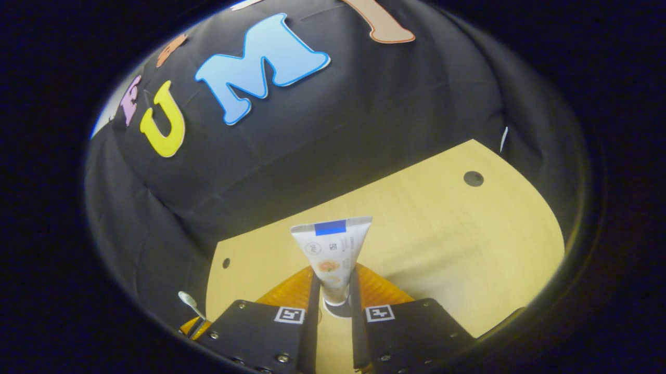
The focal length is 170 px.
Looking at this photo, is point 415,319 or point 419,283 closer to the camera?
point 415,319

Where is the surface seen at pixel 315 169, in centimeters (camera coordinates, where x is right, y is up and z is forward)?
(-3.6, 11.3, 48.6)

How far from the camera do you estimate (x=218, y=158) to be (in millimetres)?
449

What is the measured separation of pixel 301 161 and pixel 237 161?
20.4 cm

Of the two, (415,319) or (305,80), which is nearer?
(415,319)

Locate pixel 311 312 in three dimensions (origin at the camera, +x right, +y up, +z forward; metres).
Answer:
(-0.009, -0.067, 0.074)

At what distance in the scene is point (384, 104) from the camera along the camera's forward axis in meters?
0.348

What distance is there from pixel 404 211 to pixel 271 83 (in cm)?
47.0

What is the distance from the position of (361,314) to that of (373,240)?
0.304m

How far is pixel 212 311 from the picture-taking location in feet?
1.494

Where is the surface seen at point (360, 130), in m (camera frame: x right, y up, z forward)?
(0.086, 0.215, 0.401)

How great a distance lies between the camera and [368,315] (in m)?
0.065

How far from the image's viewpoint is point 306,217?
55.5 cm

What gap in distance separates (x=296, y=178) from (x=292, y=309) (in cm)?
46.9

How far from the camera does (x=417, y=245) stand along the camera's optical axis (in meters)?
0.297

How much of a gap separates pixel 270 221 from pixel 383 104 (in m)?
0.608

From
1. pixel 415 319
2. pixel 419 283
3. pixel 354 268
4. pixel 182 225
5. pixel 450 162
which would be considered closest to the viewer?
pixel 415 319

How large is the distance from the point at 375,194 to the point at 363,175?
0.083 metres

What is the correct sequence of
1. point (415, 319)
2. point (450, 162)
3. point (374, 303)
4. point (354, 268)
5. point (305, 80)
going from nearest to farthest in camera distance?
1. point (415, 319)
2. point (374, 303)
3. point (354, 268)
4. point (305, 80)
5. point (450, 162)

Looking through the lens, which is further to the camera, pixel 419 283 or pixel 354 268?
pixel 419 283

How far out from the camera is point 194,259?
58.8 cm

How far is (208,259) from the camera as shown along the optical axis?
62.7 cm

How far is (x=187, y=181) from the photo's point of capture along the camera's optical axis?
502 mm
